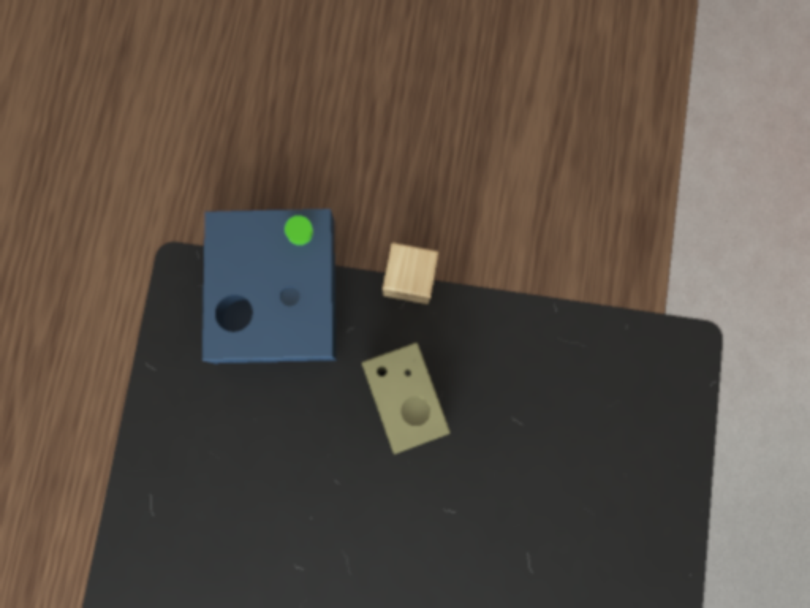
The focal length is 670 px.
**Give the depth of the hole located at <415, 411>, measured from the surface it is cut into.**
0.4cm

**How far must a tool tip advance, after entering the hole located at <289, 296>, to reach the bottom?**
0.4cm

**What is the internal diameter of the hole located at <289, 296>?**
1.4cm

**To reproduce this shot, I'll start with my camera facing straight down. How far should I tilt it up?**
9°

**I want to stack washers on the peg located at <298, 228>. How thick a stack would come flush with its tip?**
0.9cm

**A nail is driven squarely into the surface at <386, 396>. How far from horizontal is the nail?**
90°

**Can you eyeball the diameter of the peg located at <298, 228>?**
1.9cm

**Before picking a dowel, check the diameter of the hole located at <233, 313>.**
2.6cm

